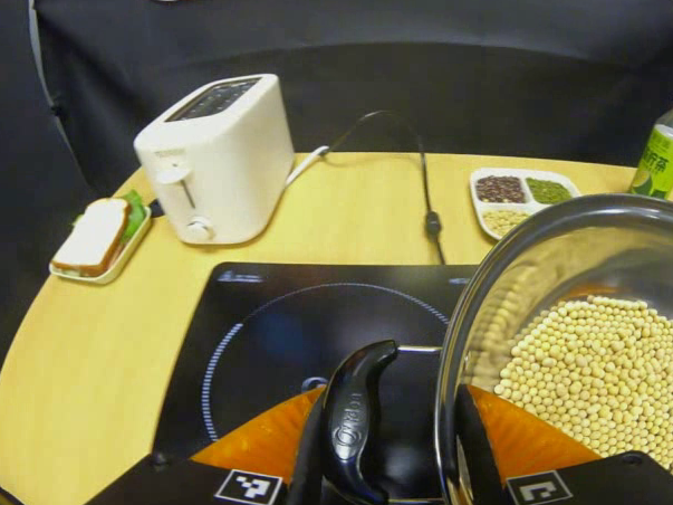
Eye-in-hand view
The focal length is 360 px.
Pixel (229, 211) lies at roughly 373 millimeters from the camera.
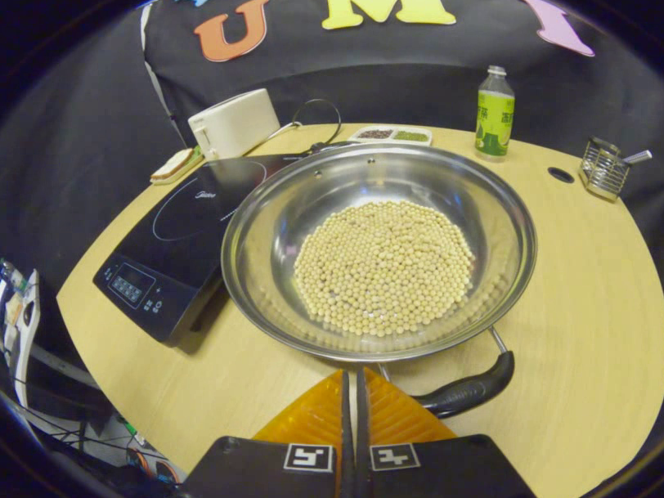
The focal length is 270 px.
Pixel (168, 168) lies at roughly 560 millimeters from the camera.
